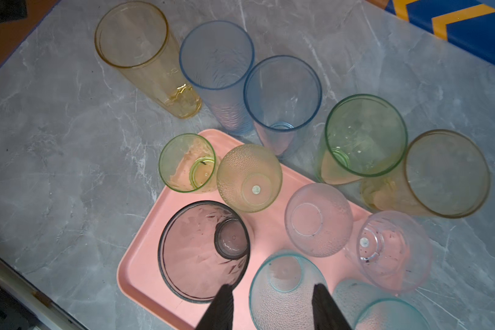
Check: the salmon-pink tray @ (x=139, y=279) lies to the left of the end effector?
Yes
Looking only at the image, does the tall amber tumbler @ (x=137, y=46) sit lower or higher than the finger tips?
Higher
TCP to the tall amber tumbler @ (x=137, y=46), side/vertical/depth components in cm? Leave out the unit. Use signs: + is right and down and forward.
-18.9, -11.3, 25.6
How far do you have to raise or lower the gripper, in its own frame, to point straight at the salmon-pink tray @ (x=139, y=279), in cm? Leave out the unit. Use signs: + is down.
17.9
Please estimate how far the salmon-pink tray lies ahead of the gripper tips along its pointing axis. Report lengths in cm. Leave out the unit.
15.2
